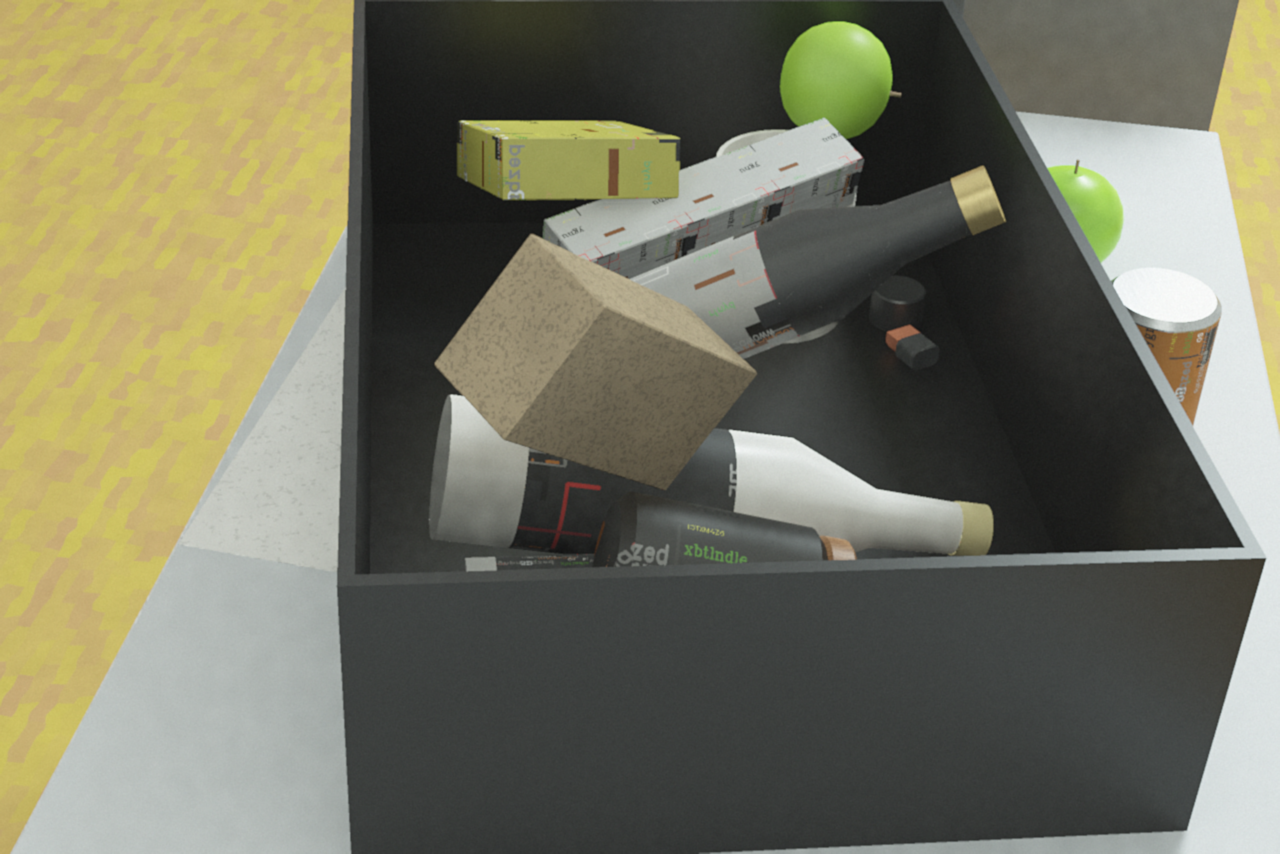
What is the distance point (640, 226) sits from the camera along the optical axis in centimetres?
115.6

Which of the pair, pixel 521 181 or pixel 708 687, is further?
pixel 521 181

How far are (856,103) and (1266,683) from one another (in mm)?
451

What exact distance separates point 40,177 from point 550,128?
2.03 m

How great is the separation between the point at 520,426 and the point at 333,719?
0.22 meters

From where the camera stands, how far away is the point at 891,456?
3.960ft

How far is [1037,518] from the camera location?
1.16 metres

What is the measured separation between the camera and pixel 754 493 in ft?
3.42

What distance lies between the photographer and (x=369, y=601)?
32.86 inches

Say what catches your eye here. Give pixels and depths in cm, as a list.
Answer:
- cylinder [897,304]: 130.5 cm
- box [593,367]: 88.9 cm

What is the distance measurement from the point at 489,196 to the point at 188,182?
177.4cm

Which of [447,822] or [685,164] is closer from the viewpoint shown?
[447,822]

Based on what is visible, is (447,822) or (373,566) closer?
(447,822)

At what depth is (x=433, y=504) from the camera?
105.9 cm

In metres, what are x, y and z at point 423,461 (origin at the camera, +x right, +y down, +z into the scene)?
(-0.127, 0.020, 1.181)

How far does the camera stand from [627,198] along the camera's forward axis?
1.17 meters

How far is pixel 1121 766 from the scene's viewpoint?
940 mm

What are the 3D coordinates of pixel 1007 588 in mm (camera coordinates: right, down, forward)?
(159, 70, 867)
